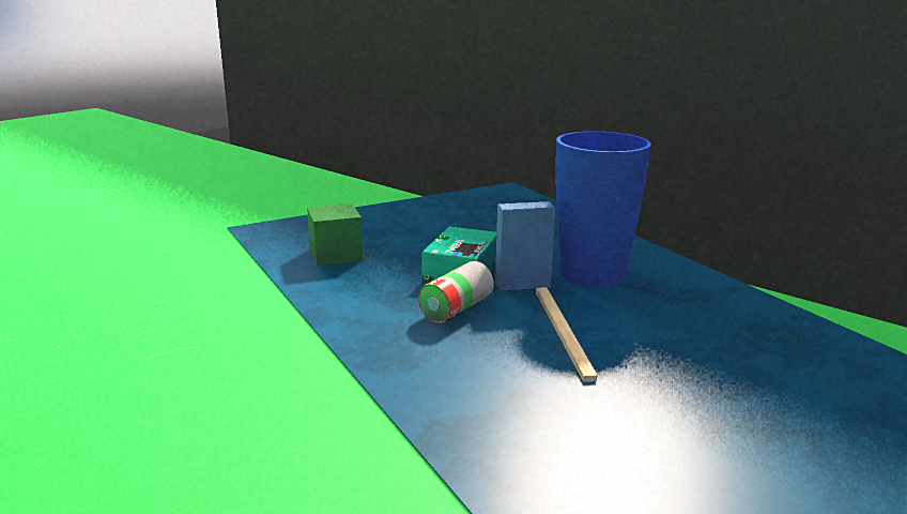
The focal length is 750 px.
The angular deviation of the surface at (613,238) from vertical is 6°.
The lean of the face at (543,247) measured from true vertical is 0°.
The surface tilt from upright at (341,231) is 0°.
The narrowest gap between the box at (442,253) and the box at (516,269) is 0.01 m.
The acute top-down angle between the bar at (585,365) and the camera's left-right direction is 83°.
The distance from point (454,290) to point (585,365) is 0.12 m.
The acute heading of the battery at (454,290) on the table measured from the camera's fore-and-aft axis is 36°.
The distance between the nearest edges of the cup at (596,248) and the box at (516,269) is 0.01 m.
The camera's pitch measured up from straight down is 68°.
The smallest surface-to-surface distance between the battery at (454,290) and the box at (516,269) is 0.02 m.
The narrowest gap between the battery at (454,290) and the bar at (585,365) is 0.04 m.
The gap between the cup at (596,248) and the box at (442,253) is 0.06 m.
